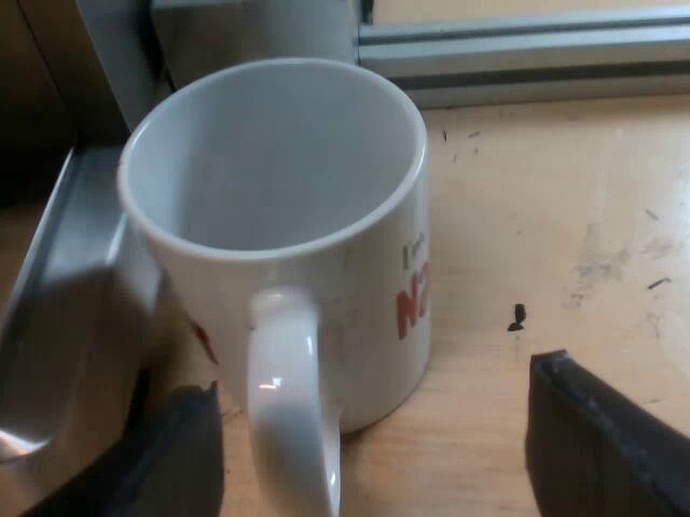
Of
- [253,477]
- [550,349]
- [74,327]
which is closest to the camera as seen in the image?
[74,327]

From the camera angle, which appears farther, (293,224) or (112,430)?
(293,224)

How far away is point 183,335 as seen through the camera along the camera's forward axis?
0.256 m

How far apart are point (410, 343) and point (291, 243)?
0.065 meters

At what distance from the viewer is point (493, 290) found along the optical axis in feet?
0.847

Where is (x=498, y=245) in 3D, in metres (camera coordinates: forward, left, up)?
(0.273, -0.060, 0.010)

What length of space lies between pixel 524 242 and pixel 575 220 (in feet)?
0.083

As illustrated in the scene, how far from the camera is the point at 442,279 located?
0.264 meters

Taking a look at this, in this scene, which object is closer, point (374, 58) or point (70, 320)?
point (70, 320)

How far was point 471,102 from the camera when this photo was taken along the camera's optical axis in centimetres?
33.2

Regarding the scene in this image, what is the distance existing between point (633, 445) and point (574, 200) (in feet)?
0.714

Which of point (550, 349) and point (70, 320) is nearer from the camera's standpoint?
point (70, 320)

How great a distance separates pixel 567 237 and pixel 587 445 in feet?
0.628

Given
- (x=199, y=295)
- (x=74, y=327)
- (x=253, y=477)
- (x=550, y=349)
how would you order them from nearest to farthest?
(x=199, y=295), (x=74, y=327), (x=253, y=477), (x=550, y=349)

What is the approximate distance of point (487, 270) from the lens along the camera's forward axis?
265mm

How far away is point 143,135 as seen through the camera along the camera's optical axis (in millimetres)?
182

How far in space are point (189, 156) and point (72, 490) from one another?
0.135 meters

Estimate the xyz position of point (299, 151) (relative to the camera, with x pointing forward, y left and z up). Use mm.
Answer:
(218, 18, 40)

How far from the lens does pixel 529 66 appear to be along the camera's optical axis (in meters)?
0.315

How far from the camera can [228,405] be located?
0.234m

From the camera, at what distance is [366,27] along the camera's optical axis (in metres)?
0.329

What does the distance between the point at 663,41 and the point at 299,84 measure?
0.195 metres

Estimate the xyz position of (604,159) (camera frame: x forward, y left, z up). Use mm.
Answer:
(301, -113, 50)
